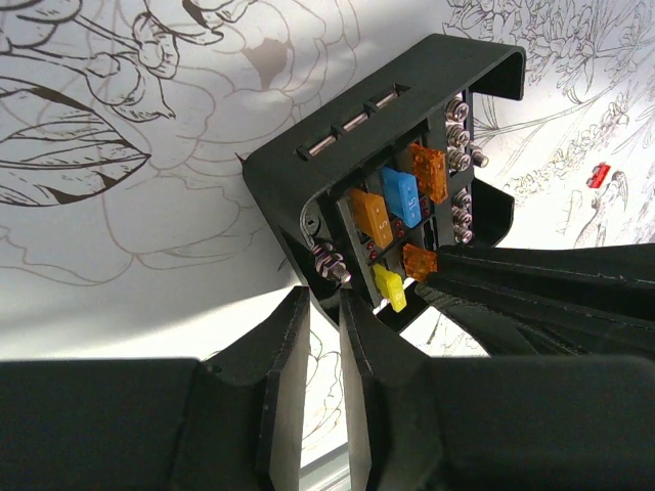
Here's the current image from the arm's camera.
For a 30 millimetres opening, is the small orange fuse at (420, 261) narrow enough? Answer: Yes.
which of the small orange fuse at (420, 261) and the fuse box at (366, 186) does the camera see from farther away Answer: The small orange fuse.
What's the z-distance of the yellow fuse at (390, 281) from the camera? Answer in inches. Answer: About 5.4 inches.
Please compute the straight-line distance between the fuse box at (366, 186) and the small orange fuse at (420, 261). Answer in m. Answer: About 0.041 metres.
